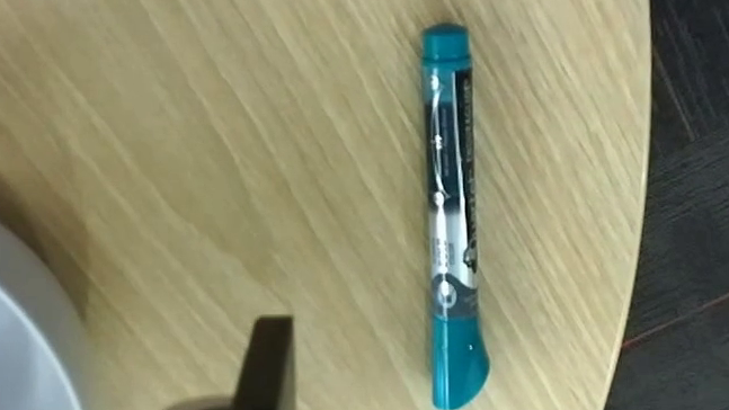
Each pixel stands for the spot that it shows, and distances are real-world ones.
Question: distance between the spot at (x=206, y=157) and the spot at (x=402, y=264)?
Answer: About 0.078 metres

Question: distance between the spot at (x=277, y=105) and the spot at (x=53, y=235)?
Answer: About 0.093 metres

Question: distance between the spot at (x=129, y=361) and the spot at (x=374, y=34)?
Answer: About 0.152 metres

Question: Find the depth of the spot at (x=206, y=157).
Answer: About 0.280 metres

